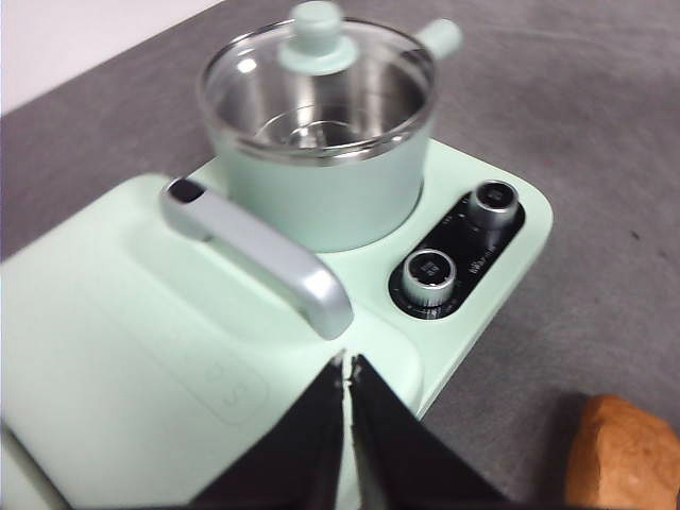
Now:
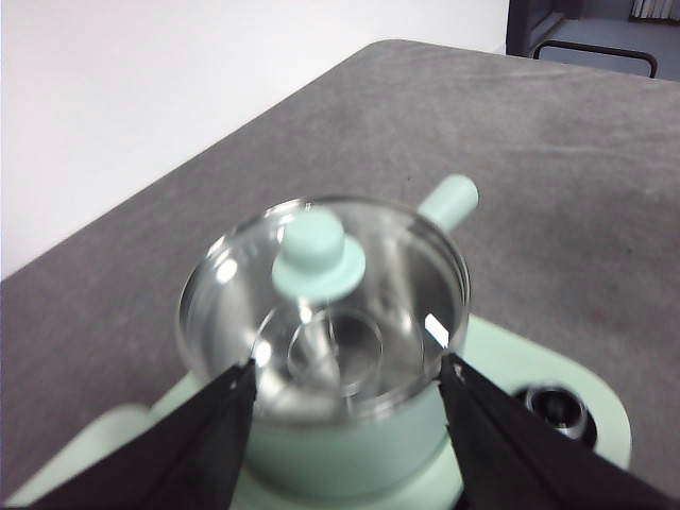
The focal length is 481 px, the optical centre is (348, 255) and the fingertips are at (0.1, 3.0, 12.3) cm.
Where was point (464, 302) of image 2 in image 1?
[429, 98]
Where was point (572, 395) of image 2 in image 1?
[509, 188]
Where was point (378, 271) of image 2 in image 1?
[365, 90]
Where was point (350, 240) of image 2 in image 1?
[343, 37]
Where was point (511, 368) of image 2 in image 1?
[464, 178]
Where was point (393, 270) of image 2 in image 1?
[378, 90]
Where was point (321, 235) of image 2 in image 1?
[321, 19]
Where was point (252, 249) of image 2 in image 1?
[267, 55]
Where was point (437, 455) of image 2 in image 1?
[401, 226]
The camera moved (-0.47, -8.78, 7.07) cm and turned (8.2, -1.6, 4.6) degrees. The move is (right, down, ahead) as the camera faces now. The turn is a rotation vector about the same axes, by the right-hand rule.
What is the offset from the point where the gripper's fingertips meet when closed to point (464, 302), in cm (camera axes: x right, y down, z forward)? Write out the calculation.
Same point in image 1: (429, 98)
Lens distortion: small
Corrected for the turn = (429, 98) rotated by (-8.2, 1.6, -4.6) degrees = (430, 164)
Parallax in y = 164 - 302 = -138 px
Pixels from centre = 164 - 255 = -91 px
Depth = (focal length * move down - pixels from centre * move ahead) / parallax = (481 * (-8.78) - (-91) * 7.07) / (-138) = (-4223.18 - (-643.37)) / (-138) = -3579.81 / (-138) = 25.9 cm
Right of the camera = (x - centre x) * depth / focal length = (464 - 348) * 25.9 / 481 = 6.2 cm
Down from the camera = (y - centre y) * depth / focal length = (302 - 255) * 25.9 / 481 = 2.5 cm
From the fingertips = (right, down, depth) - fingertips = (6.2, 2.5, 25.9) - (0.1, 3.0, 12.3) = (6.1, -0.5, 13.6) cm
Between the fingers? no
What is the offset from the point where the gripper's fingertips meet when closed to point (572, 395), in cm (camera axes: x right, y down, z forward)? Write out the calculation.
Same point in image 1: (509, 188)
Lens distortion: small
Corrected for the turn = (509, 188) rotated by (-8.2, 1.6, -4.6) degrees = (519, 244)
Parallax in y = 244 - 395 = -151 px
Pixels from centre = 244 - 255 = -11 px
Depth = (focal length * move down - pixels from centre * move ahead) / parallax = (481 * (-8.78) - (-11) * 7.07) / (-151) = (-4223.18 - (-77.77)) / (-151) = -4145.41 / (-151) = 27.5 cm
Right of the camera ~ 12.6 cm
Down from the camera ~ 7.9 cm
From the fingertips = (right, down, depth) - fingertips = (12.6, 7.9, 27.5) - (0.1, 3.0, 12.3) = (12.5, 4.9, 15.2) cm
Between the fingers? no
